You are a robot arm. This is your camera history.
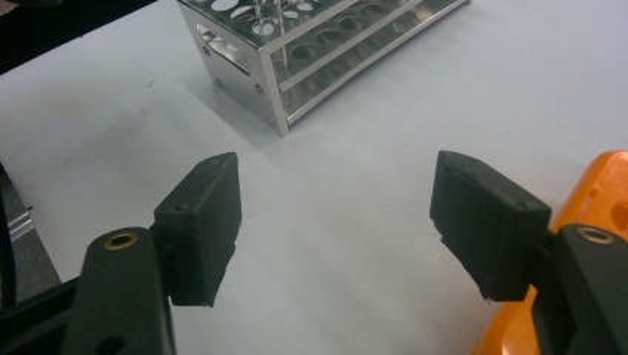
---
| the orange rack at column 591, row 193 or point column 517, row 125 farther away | point column 517, row 125 |
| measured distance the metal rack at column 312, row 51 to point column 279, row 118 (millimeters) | 51 |
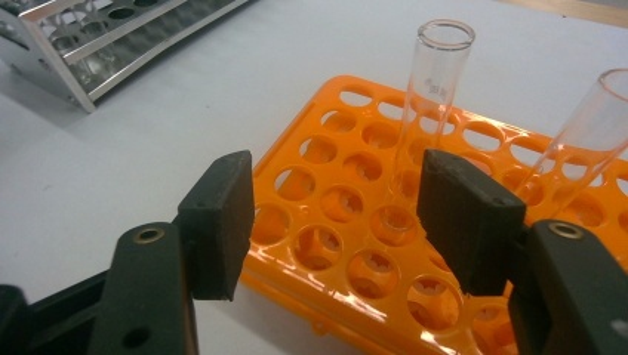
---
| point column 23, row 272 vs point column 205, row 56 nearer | point column 23, row 272 |
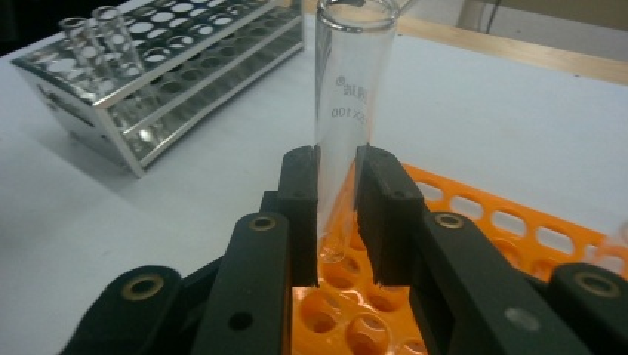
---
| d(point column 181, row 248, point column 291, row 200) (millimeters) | 173 |
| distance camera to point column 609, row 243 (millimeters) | 162 |
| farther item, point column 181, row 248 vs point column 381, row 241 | point column 181, row 248 |
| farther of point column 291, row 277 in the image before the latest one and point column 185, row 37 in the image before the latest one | point column 185, row 37 in the image before the latest one |
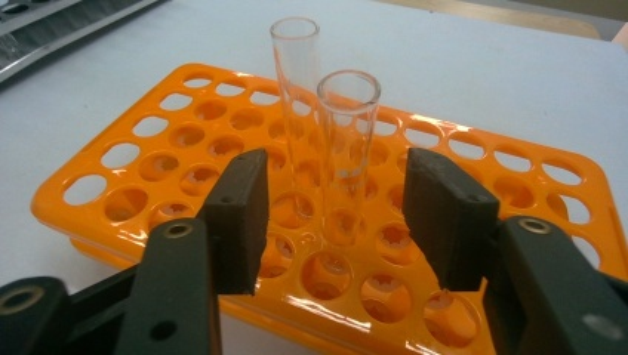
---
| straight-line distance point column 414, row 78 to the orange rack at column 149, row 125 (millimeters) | 216 |
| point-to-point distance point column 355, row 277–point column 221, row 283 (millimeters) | 56 |
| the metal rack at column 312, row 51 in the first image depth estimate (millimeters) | 219 |
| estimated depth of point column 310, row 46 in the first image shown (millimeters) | 218 |
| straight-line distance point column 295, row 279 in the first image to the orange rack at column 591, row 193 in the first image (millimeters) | 141 |
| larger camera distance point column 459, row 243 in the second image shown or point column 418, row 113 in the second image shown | point column 418, row 113 in the second image shown |
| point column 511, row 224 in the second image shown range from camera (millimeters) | 70 |
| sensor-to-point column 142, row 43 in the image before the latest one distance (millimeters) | 253 |
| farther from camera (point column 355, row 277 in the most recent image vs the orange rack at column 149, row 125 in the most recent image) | orange rack at column 149, row 125 in the most recent image |
